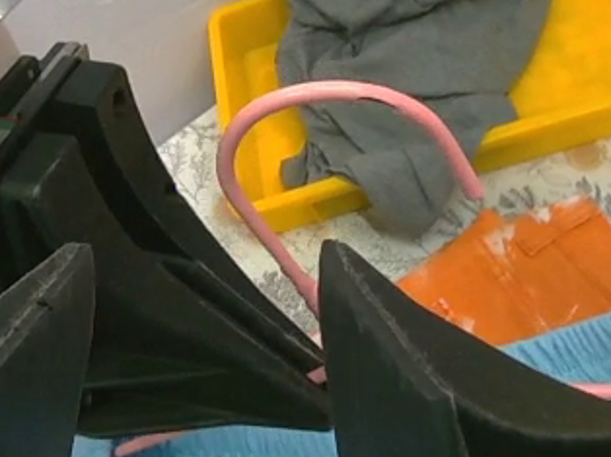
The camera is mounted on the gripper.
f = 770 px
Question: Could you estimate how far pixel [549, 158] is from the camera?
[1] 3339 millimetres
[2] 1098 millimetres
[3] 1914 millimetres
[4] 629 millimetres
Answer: 4

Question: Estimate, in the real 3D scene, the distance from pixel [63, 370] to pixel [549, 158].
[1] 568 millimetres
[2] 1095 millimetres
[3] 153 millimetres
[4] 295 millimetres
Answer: 1

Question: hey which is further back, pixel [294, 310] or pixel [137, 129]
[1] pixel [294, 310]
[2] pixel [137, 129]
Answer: 1

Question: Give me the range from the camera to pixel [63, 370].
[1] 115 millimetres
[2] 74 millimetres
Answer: 1

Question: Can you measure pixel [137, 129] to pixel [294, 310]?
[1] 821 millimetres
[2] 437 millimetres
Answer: 2

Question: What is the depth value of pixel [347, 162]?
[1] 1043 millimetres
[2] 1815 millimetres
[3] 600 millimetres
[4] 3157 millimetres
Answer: 3

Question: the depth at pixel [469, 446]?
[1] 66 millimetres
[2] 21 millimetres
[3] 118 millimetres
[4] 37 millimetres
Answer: 1

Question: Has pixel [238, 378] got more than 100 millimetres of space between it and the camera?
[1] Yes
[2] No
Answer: 1

